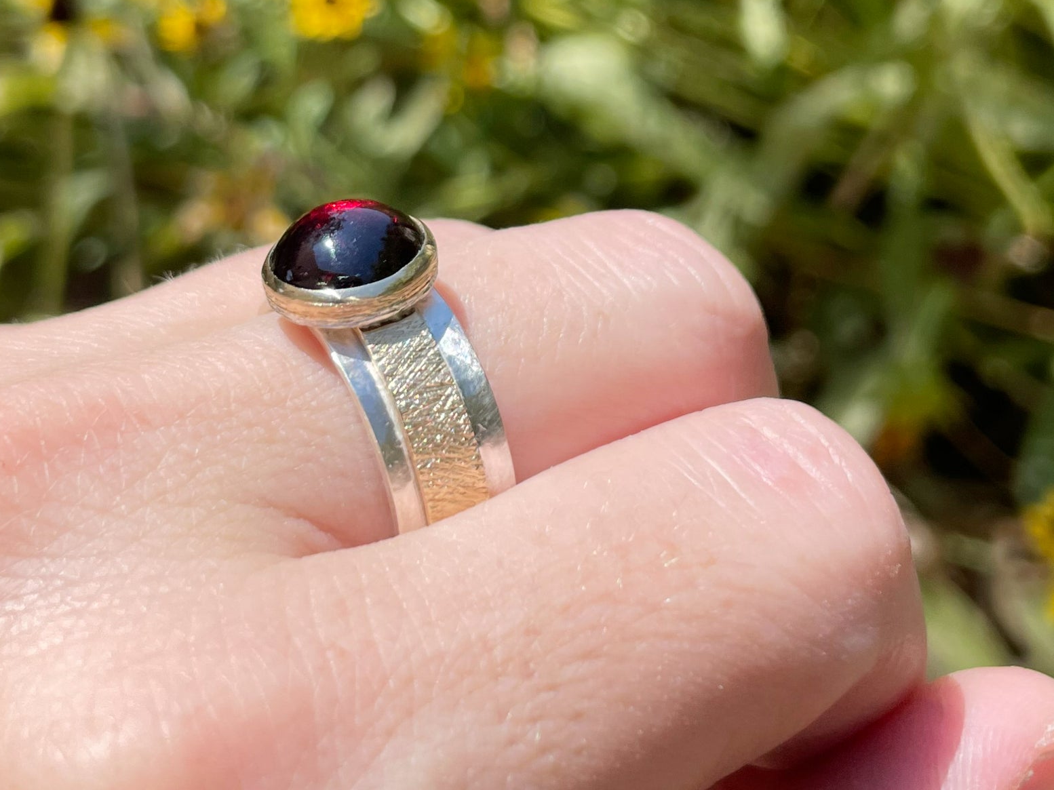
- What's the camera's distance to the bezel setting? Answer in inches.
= 4.3
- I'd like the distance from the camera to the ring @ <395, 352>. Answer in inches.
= 4.3
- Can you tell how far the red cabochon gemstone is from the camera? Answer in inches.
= 4.4
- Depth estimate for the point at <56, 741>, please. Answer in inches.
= 3.8
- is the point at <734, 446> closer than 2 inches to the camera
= No.
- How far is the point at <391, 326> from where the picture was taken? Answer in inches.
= 4.4
